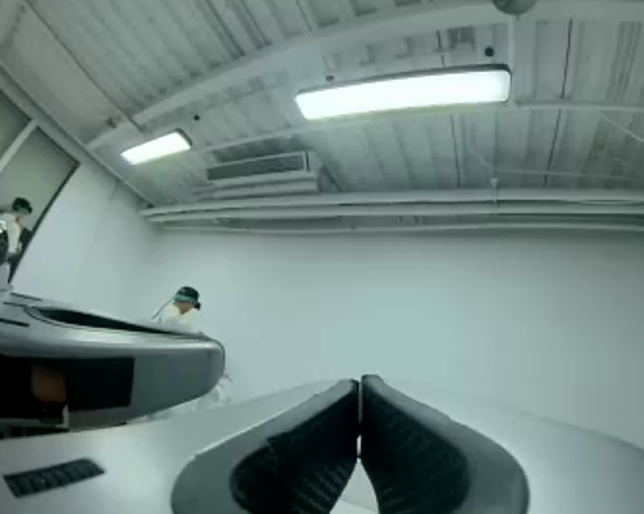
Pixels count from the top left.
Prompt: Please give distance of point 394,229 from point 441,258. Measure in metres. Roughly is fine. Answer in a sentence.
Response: In the real scene, point 394,229 and point 441,258 are separated by 0.5 m, point to point.

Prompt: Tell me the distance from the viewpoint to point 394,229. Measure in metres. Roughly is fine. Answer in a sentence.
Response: Point 394,229 is at a depth of 2.6 m.

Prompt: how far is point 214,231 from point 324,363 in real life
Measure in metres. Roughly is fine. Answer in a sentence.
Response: The actual distance between point 324,363 and point 214,231 is close to 2.5 m.

